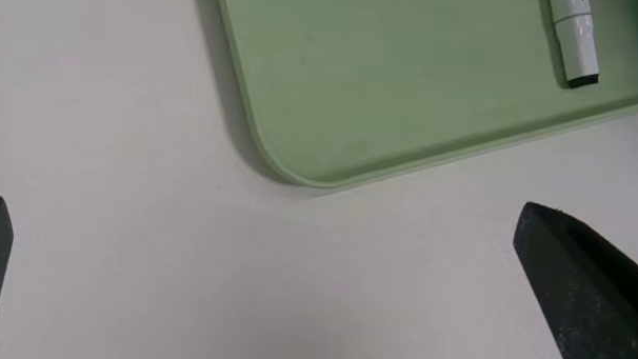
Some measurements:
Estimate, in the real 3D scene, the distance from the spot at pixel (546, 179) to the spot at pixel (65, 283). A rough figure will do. 26 cm
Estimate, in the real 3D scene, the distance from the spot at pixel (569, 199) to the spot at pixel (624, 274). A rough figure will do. 29 cm
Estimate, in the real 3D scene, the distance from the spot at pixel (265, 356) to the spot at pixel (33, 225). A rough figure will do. 12 cm
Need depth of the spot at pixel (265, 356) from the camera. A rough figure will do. 30 cm
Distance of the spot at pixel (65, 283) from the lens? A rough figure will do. 27 cm
